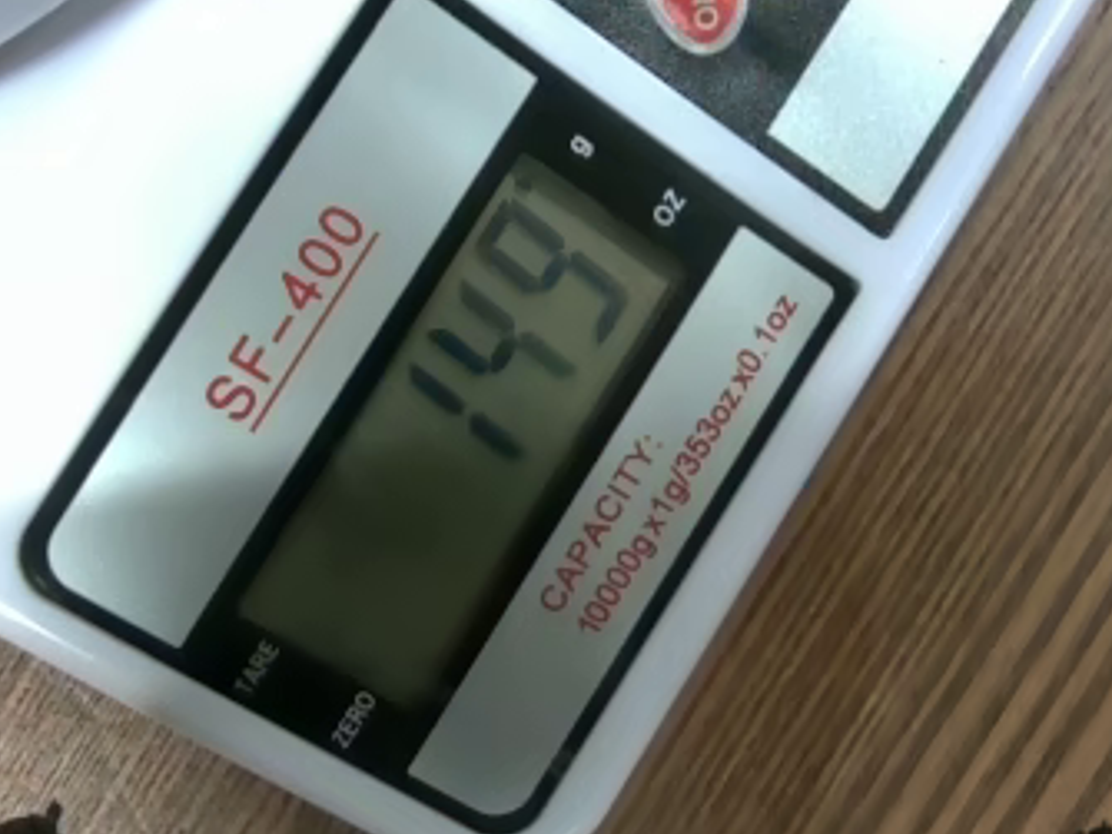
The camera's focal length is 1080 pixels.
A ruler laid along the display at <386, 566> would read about 0.051m.
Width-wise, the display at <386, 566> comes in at 0.020m.
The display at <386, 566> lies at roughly 0.104m from the camera.
